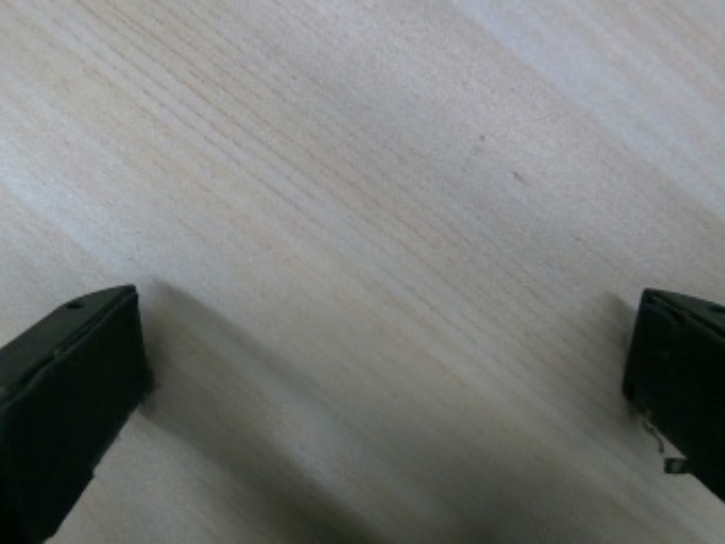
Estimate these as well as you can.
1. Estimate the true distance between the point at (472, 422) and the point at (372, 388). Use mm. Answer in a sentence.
The Euclidean distance from the point at (472, 422) to the point at (372, 388) measures 21 millimetres.
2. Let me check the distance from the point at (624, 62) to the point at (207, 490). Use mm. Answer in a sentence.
Measured point to point, the point at (624, 62) and the point at (207, 490) are 118 millimetres apart.
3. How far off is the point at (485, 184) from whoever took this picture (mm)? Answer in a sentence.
Seen from the camera, the point at (485, 184) lies at a depth of 97 millimetres.
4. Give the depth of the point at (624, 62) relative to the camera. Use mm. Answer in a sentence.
From the lens, the point at (624, 62) is about 97 millimetres away.
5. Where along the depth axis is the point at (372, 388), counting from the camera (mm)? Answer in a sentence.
Measured from the camera, the point at (372, 388) is 98 millimetres away.
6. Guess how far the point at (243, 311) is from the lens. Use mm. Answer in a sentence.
From where the picture was taken, the point at (243, 311) is about 96 millimetres away.
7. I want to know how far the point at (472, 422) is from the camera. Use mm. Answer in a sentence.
Relative to the camera, the point at (472, 422) sits at a depth of 99 millimetres.
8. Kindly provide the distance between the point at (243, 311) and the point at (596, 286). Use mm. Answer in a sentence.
The real-world distance between the point at (243, 311) and the point at (596, 286) is approximately 70 millimetres.
